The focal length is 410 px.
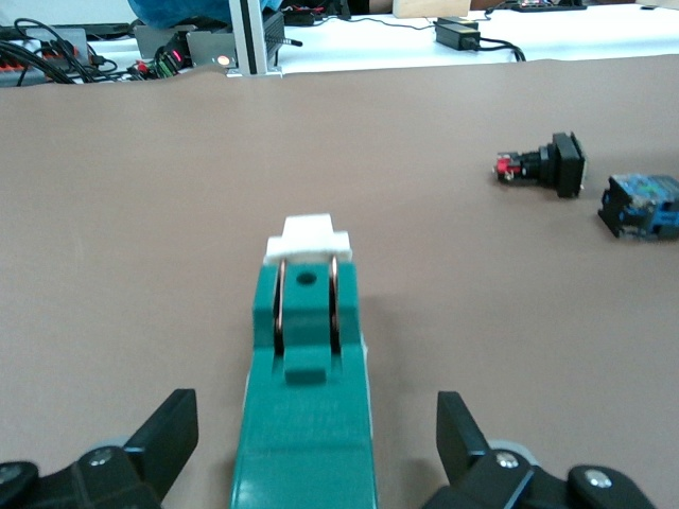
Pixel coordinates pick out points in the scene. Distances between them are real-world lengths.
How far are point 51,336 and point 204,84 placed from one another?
0.469 m

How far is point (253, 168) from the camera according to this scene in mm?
363

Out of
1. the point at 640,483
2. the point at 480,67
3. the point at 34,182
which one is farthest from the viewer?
the point at 480,67

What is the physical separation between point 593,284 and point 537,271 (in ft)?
0.099

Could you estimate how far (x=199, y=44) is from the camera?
26.33 inches

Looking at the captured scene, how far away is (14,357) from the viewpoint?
199 millimetres

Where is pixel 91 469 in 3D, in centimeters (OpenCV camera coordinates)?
(-6.2, 5.2, 10.1)

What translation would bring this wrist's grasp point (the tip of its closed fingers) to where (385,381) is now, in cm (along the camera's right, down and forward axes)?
(3.0, -0.7, 2.0)

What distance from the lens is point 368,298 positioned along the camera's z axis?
0.748 ft

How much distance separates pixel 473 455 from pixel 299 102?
47.4cm

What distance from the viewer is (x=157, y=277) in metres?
0.246

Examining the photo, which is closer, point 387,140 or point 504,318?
point 504,318

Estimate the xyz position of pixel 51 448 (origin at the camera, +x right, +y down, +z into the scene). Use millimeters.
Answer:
(-116, 75, 162)

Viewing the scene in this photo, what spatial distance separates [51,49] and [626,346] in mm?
821

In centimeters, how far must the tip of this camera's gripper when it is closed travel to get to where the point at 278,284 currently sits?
5.4

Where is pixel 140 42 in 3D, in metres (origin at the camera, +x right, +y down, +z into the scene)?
(-0.366, -0.392, 0.738)

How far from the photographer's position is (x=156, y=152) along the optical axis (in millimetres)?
397

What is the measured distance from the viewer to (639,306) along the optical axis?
0.217 m

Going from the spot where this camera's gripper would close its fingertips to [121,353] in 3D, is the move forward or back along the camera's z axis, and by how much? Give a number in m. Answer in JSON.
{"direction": "forward", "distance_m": 0.035}

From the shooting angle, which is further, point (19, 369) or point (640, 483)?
point (19, 369)

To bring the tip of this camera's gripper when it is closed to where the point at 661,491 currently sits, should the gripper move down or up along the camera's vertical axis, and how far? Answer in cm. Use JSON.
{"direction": "down", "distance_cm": 2.0}

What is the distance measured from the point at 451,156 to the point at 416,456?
0.934 ft

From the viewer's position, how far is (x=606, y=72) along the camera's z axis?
585 millimetres

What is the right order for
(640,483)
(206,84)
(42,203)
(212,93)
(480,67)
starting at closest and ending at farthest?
(640,483), (42,203), (212,93), (206,84), (480,67)

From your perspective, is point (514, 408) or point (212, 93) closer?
point (514, 408)

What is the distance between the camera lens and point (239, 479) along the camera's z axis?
0.121 m

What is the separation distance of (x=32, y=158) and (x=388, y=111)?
36.8 cm
